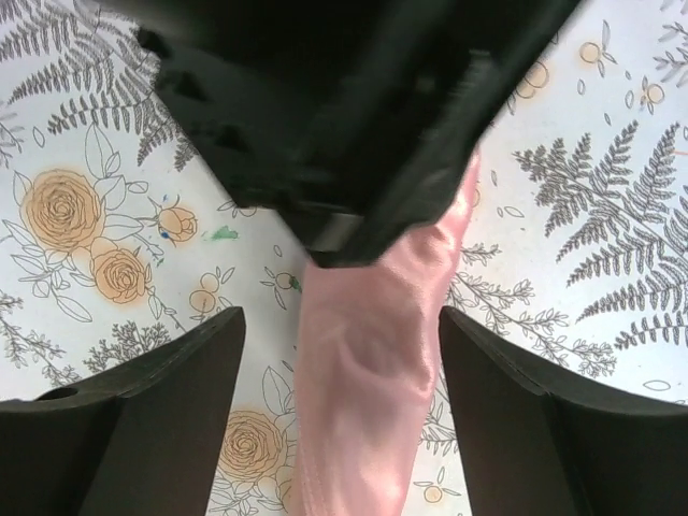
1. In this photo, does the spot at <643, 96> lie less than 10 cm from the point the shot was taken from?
No
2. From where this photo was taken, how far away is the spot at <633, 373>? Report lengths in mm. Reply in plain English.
From the viewpoint of this photo, the spot at <633, 373> is 199 mm away.
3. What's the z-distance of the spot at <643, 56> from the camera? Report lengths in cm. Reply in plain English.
The spot at <643, 56> lies at roughly 18.0 cm from the camera.
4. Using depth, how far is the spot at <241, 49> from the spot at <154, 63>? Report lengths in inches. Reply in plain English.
The direct distance between the spot at <241, 49> and the spot at <154, 63> works out to 6.0 in.
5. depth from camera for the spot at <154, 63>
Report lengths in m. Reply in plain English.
The spot at <154, 63> lies at roughly 0.190 m from the camera.
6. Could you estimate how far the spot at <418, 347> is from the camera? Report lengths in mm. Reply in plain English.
The range from the camera to the spot at <418, 347> is 169 mm.
